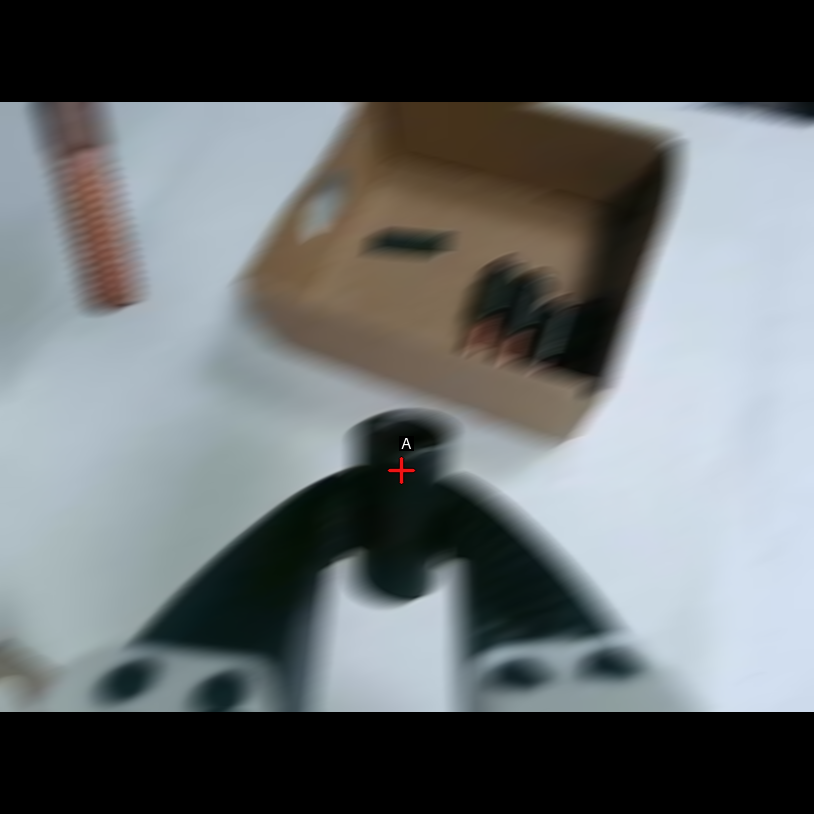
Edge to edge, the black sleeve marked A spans 0.022 m.
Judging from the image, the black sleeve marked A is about 0.045 m long.
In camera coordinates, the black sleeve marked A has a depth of 0.124 m.
